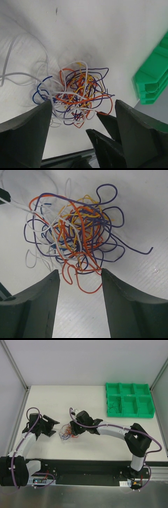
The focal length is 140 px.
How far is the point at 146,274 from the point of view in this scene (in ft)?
0.642

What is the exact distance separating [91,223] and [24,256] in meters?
0.144

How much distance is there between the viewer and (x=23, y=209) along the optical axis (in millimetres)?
242

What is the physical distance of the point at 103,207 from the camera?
203 millimetres

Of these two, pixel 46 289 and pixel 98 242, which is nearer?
pixel 46 289

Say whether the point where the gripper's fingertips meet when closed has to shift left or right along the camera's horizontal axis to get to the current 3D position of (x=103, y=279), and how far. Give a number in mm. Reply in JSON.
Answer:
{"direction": "right", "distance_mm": 24}

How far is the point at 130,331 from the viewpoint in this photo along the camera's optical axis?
6.7cm

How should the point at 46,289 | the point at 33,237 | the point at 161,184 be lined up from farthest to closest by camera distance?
the point at 33,237
the point at 161,184
the point at 46,289

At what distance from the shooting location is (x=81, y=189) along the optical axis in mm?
210

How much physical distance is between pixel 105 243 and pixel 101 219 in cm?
3.7

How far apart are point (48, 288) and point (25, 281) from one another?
191 millimetres

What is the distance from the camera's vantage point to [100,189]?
20.1 centimetres

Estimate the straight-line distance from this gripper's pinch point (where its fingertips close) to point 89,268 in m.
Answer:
0.072

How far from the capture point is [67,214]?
210 mm

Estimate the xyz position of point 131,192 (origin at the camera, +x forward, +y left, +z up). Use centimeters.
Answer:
(19.0, -6.6, 8.4)

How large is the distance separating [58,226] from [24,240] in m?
0.083

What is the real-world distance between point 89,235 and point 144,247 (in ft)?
0.264

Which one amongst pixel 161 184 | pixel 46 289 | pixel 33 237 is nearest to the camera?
pixel 46 289

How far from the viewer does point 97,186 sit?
0.664 feet

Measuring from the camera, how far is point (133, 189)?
188 mm

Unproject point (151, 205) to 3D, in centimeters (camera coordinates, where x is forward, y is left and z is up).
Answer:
(18.4, -9.0, 6.5)

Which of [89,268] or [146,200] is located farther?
[89,268]

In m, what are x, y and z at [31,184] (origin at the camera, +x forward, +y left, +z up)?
(0.236, 0.092, 0.121)

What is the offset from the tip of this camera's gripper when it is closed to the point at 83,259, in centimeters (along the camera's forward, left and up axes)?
(7.0, -0.3, 1.0)

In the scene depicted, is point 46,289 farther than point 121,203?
No

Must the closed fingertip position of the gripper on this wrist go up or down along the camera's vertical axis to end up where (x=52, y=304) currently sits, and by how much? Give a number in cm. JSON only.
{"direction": "down", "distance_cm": 2.1}

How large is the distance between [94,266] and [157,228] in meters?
0.104
